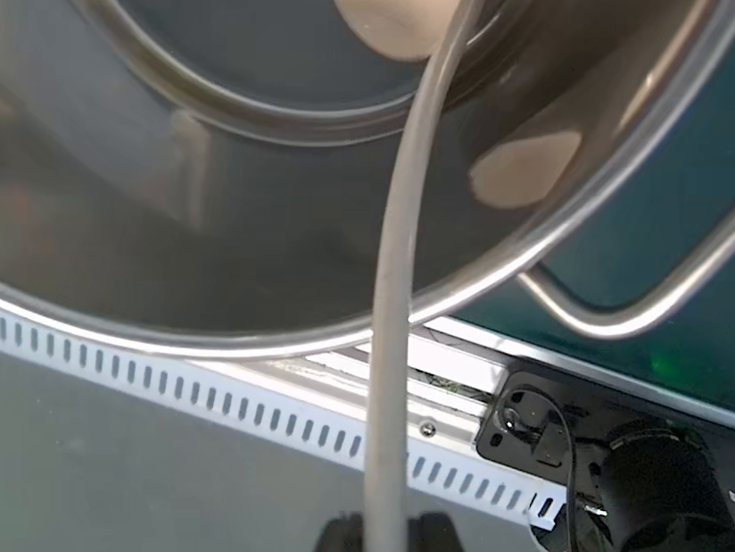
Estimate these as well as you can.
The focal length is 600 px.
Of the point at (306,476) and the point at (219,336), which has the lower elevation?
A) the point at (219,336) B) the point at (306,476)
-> B
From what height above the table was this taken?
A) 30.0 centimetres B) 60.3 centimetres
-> A
